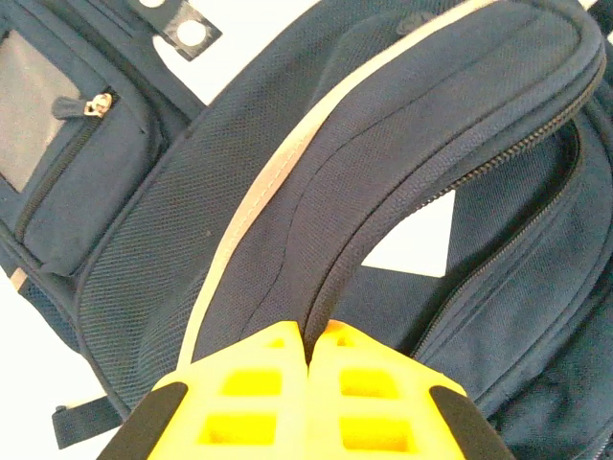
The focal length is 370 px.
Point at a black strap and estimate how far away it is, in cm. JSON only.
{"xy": [78, 424], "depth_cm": 27.8}
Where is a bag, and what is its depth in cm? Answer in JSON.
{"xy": [379, 114], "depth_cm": 10.6}
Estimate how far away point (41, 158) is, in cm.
22.3
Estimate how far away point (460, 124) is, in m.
0.083
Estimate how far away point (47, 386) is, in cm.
29.9
